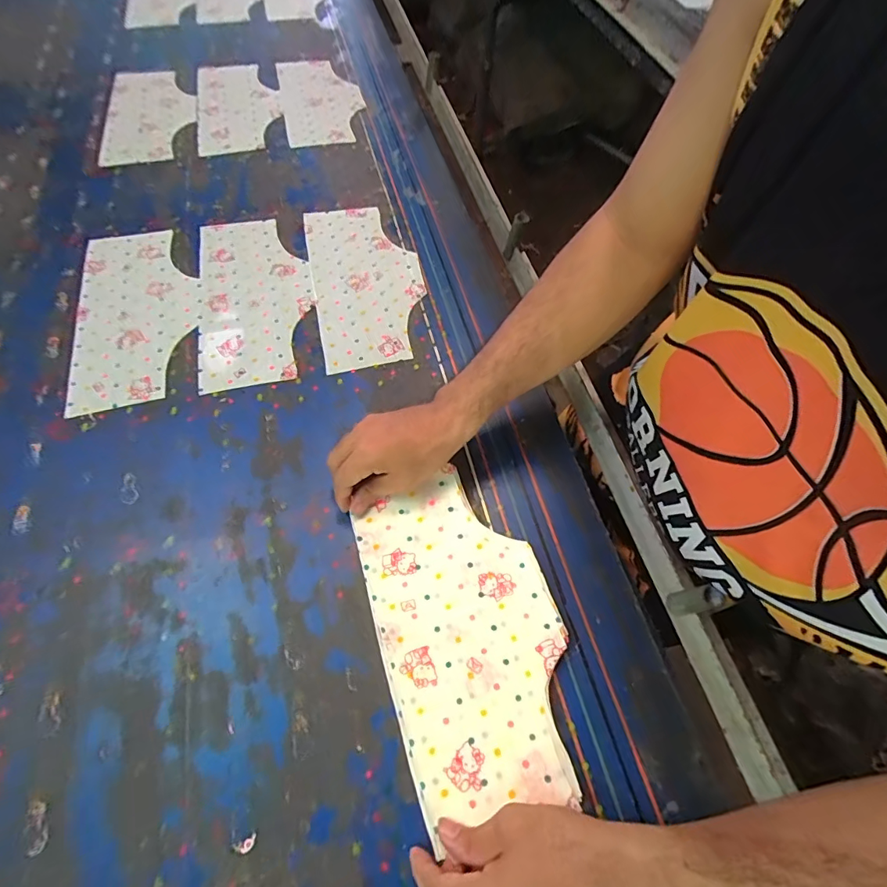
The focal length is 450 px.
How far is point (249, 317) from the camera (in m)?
0.607
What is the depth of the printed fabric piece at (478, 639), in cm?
41.1
